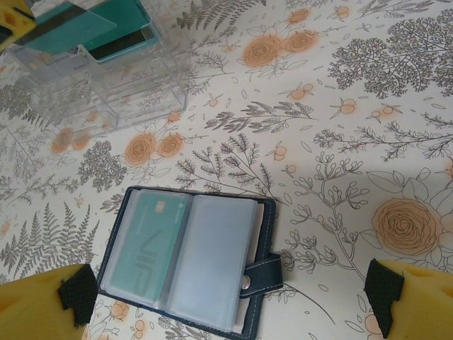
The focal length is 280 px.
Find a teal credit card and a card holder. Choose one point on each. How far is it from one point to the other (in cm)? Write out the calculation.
Teal credit card: at (142, 262), depth ~ 23.5 cm
Card holder: at (228, 315), depth ~ 18.8 cm
Difference in the image plane ~ 7.7 cm
Depth difference = 23.5 - 18.8 = 4.7 cm
Total distance = sqrt(difference in the image plane**2 + depth difference**2) = sqrt(7.7**2 + 4.7**2) = 9.0 cm
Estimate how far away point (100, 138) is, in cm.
34.8
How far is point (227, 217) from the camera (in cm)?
21.9
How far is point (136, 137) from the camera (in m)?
0.321
